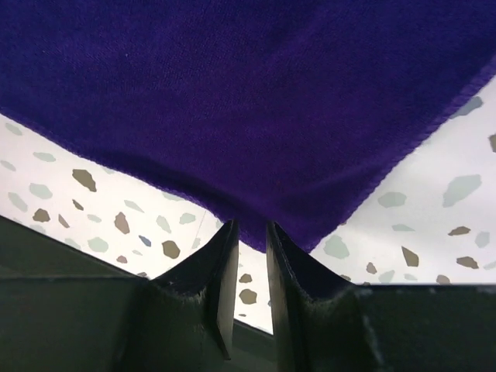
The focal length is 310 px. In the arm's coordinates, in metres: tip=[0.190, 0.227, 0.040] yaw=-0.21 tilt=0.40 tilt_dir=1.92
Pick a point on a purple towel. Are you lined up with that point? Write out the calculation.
Purple towel: pixel (264, 110)
Going straight down, the gripper lands at: (263, 195)
Gap right in the image ≈ 0.000 m
Gap up in the image ≈ 0.049 m
Image right, in the arm's axes = (cos(yaw), sin(yaw)) = (cos(-0.21), sin(-0.21)) = (0.978, -0.208)
Image up, in the arm's axes = (-sin(yaw), cos(yaw)) = (0.208, 0.978)
Move = gap right × image right + gap up × image up = 0.000 × (0.978, -0.208) + 0.049 × (0.208, 0.978) = (0.010, 0.048) m
New position = tip + move = (0.190, 0.227) + (0.010, 0.048) = (0.200, 0.275) m
Distance to move = √(0.010² + 0.048²) = 0.049 m
Lined up (within 0.02 m)? 0.049 ≥ 0.02, so no
